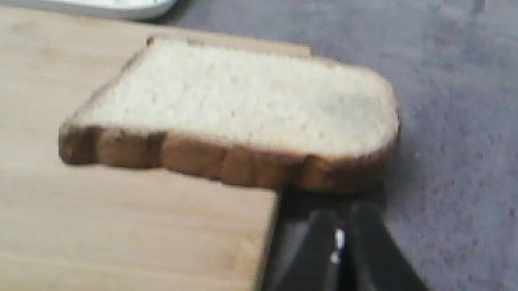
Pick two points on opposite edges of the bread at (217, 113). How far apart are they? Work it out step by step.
Actual span ≈ 13.8 cm
Edges: (90, 97), (396, 136)
Span in pixels = √((396 − 90)² + (136 − 97)²) = 308 px
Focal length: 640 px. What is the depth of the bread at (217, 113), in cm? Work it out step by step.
Distance = focal length × actual span ÷ span in pixels = 640 × 13.8 ÷ 308 = 28.7 cm
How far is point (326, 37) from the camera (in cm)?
49.0
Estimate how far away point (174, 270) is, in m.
0.216
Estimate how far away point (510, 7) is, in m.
0.623
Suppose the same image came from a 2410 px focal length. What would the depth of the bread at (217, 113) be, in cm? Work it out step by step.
Distance = focal length × actual span ÷ span in pixels = 2410 × 13.8 ÷ 308 = 108.0 cm
